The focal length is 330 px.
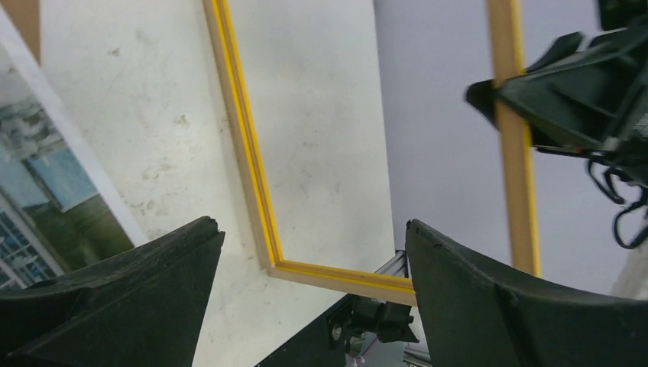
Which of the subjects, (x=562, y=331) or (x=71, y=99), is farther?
(x=71, y=99)

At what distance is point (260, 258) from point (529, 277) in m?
0.443

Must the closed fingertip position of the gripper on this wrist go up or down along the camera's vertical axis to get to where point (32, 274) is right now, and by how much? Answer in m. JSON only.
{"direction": "down", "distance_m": 0.055}

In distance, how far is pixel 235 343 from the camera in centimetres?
45.1

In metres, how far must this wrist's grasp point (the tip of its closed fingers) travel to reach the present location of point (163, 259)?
0.067

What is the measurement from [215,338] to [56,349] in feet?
1.338

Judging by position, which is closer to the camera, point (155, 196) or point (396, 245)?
point (155, 196)

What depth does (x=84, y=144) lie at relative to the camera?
1.009ft

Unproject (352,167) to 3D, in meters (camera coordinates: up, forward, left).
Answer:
(0.045, 0.725, -0.067)

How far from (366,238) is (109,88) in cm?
58.4

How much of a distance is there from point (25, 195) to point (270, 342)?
0.368 metres

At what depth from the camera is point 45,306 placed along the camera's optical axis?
0.057 metres

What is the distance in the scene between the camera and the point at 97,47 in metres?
0.321

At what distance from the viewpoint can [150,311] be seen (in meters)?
0.090

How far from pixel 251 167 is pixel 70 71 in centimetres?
21.9

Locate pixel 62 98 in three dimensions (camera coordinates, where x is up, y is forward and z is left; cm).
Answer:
(8.1, 29.7, 23.7)

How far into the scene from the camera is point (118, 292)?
3.02 inches

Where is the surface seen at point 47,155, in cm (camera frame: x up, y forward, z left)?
(2.8, 28.3, 23.8)

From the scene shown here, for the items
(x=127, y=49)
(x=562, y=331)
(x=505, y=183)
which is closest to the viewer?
(x=562, y=331)

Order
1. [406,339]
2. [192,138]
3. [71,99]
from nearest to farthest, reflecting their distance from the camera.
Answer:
[71,99], [192,138], [406,339]

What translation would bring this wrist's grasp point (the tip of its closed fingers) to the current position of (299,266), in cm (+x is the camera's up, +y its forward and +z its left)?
(-9.2, 30.9, 2.6)

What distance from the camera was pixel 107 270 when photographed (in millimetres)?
84

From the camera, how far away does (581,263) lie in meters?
0.719

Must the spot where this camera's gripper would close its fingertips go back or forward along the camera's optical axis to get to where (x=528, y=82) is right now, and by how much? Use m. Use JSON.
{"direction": "forward", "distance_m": 0.076}

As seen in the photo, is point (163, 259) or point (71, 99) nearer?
point (163, 259)

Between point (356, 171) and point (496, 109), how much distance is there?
1.620 feet

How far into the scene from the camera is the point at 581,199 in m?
0.702
